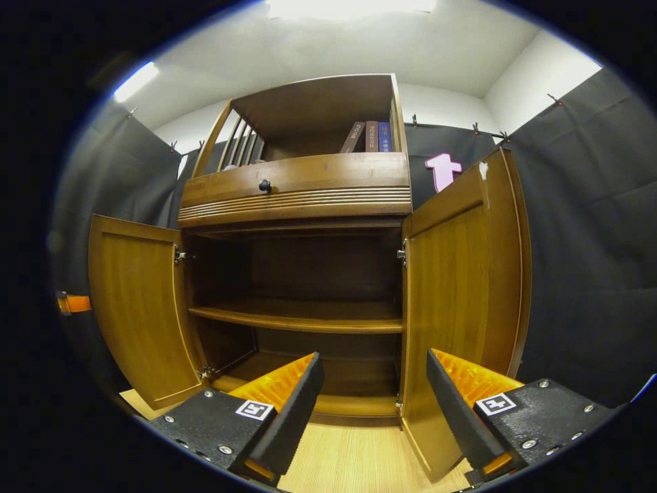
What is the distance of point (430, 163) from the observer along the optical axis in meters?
0.973

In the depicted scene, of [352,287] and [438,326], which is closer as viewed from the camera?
[438,326]

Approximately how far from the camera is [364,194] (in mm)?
393

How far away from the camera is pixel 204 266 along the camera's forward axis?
0.608 metres

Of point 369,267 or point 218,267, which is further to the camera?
point 369,267

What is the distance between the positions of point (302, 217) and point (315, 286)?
46.6 centimetres

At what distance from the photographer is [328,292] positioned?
0.799 m

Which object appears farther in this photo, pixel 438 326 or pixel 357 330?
pixel 357 330

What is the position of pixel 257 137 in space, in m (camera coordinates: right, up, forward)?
(-0.361, 0.572, 0.885)

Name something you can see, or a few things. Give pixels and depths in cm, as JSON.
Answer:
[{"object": "dark knob", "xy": [265, 185], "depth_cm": 40.6}]

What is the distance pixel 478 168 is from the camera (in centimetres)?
13.4

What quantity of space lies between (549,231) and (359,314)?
96.7 cm

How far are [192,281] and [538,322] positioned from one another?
1414 mm

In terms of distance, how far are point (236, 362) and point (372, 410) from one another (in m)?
0.541

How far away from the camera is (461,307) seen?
0.172m

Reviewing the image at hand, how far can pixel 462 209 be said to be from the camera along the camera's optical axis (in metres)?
0.170

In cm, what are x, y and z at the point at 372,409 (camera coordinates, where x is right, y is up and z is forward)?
(9.3, -51.4, 44.3)

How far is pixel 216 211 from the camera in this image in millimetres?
453
